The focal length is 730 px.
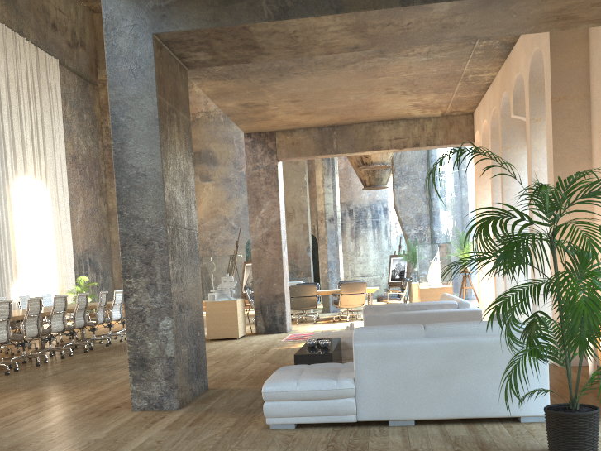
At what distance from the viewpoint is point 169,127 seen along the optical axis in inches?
266

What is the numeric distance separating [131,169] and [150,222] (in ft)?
1.60

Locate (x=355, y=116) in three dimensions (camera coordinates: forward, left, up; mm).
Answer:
(13323, -958, 1899)

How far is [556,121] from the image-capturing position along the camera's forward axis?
7799 mm

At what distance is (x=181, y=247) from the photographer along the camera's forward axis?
268 inches

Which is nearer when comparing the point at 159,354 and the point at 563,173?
the point at 159,354

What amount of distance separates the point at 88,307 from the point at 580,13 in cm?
958

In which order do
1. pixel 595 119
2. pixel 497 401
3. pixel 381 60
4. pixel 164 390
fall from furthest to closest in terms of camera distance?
pixel 381 60 > pixel 595 119 > pixel 164 390 > pixel 497 401

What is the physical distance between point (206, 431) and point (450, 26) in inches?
165

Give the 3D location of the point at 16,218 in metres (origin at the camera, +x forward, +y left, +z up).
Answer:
(20.84, 8.15, 0.19)

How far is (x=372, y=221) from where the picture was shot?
1076 inches

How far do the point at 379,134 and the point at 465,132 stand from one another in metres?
1.57

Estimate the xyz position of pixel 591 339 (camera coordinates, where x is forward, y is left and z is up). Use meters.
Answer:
(3.89, -1.56, -0.61)

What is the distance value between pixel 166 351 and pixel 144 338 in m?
0.23

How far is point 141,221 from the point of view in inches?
252

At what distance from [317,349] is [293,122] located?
7.02 m

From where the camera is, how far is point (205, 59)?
7328 mm

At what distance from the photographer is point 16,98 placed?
71.2ft

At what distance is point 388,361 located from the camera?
5172 millimetres

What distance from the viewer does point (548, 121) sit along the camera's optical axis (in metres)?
7.96

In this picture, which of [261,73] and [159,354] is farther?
[261,73]

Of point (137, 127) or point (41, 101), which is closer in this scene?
point (137, 127)

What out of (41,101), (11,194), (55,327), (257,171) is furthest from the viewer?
(41,101)
